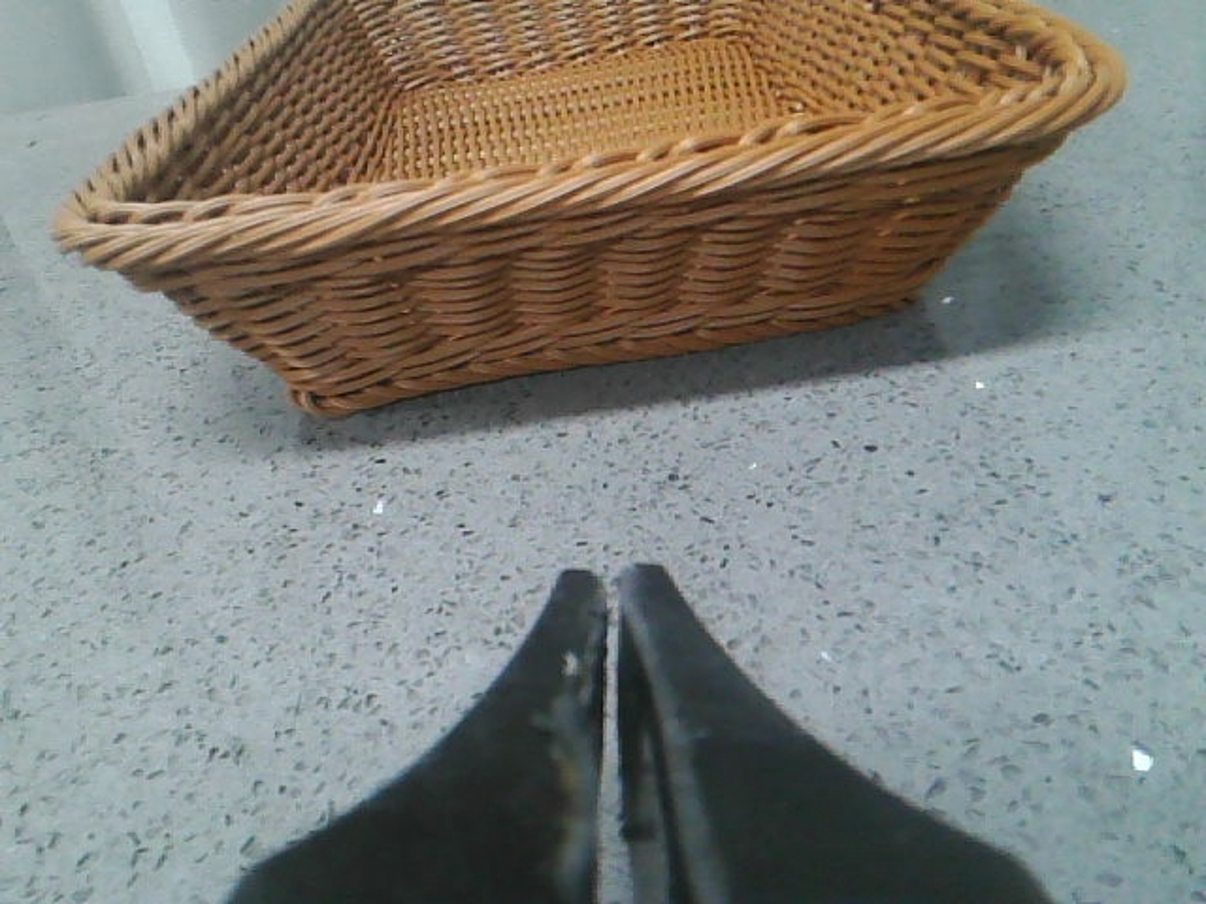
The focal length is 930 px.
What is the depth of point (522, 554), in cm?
19.7
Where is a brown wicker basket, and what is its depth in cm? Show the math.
Pixel: (564, 245)
Edges: (63, 208), (997, 208)
Span in the image = 997 - 63 = 934 px
Real span ≈ 21.6 cm
Depth = focal length × real span / span in the image = 930 × 21.6 / 934 = 21.5 cm
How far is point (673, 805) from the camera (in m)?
0.062
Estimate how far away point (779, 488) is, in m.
0.203
